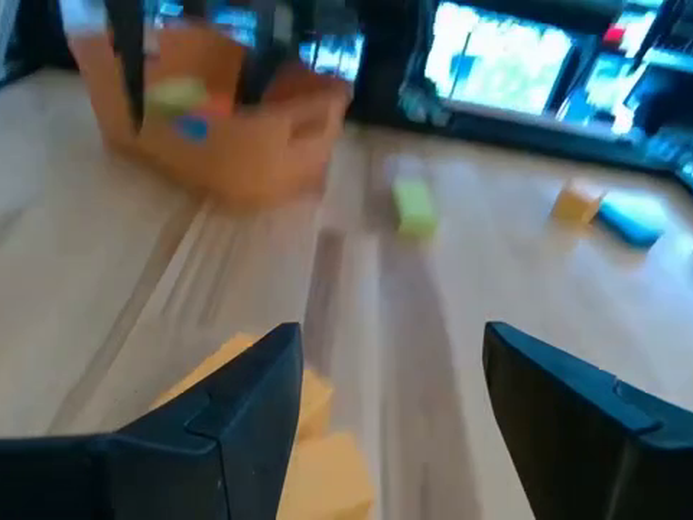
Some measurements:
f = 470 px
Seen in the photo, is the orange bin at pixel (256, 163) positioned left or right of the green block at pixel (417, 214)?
left
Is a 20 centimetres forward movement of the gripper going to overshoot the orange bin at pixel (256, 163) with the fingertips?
nope
